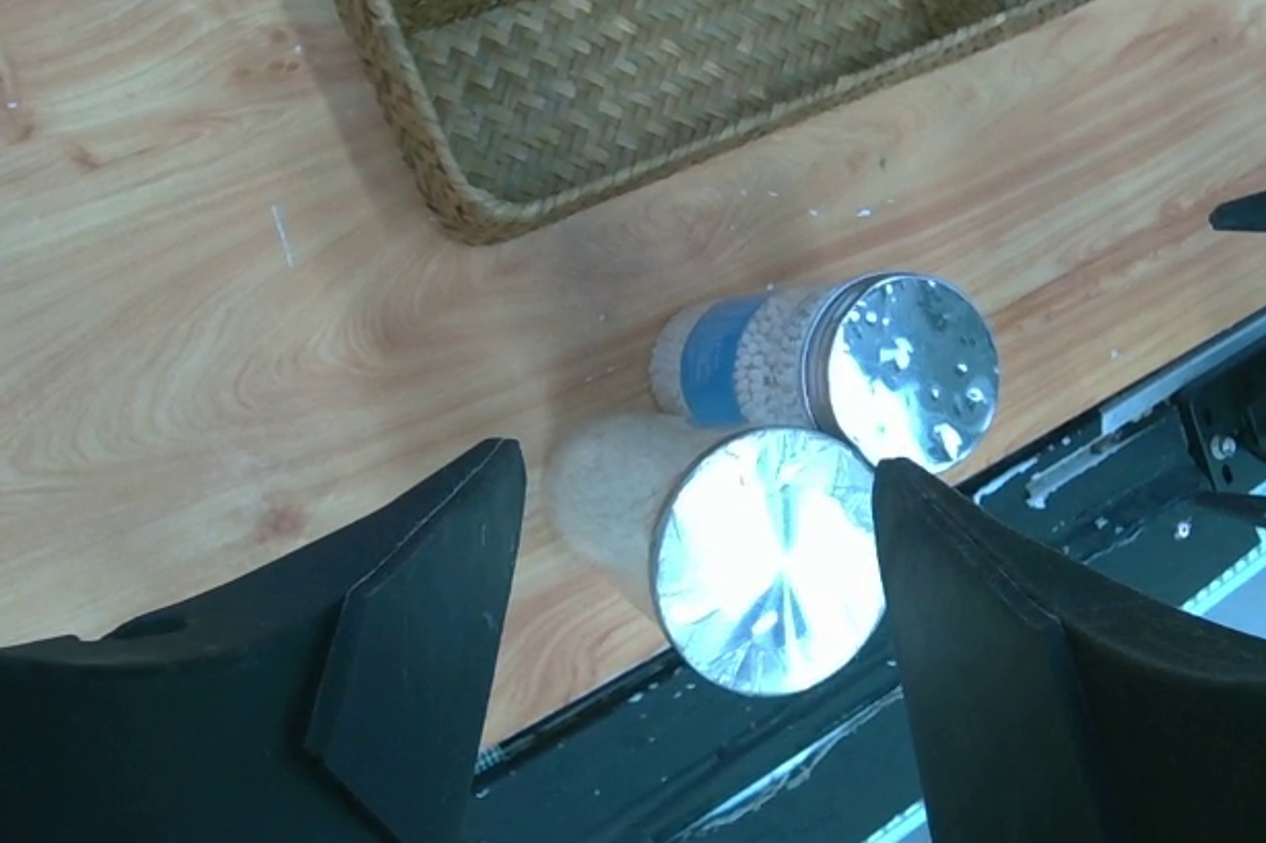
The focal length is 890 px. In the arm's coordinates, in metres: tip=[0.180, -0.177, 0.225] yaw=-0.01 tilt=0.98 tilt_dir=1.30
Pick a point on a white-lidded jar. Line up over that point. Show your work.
White-lidded jar: pixel (722, 518)
Spot straight below the gripper: (503, 432)
Offset right in the picture ~ 0.031 m
Offset up in the picture ~ -0.017 m
Picture right, in the arm's axes = (cos(yaw), sin(yaw)) = (cos(-0.01), sin(-0.01)) = (1.000, -0.010)
Picture up, in the arm's axes = (-sin(yaw), cos(yaw)) = (0.010, 1.000)
Move = offset right * picture right + offset up * picture up = 0.031 * (1.000, -0.010) + (-0.017) * (0.010, 1.000) = (0.031, -0.017) m
Target = tip + move = (0.180, -0.177) + (0.031, -0.017) = (0.211, -0.194) m
Distance to move = sqrt(0.031**2 + (-0.017)**2) = 0.035 m
Already lined up (within 0.02 m)? 0.035 >= 0.02, so no
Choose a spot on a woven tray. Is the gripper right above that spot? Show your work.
Woven tray: pixel (588, 50)
Spot straight below the gripper: (503, 432)
Offset right in the picture ~ 0.028 m
Offset up in the picture ~ 0.156 m
Picture right, in the arm's axes = (cos(yaw), sin(yaw)) = (cos(-0.01), sin(-0.01)) = (1.000, -0.010)
Picture up, in the arm's axes = (-sin(yaw), cos(yaw)) = (0.010, 1.000)
Move = offset right * picture right + offset up * picture up = 0.028 * (1.000, -0.010) + 0.156 * (0.010, 1.000) = (0.030, 0.156) m
Target = tip + move = (0.180, -0.177) + (0.030, 0.156) = (0.210, -0.021) m
Distance to move = sqrt(0.030**2 + 0.156**2) = 0.159 m
Lined up (within 0.02 m)? 0.159 >= 0.02, so no
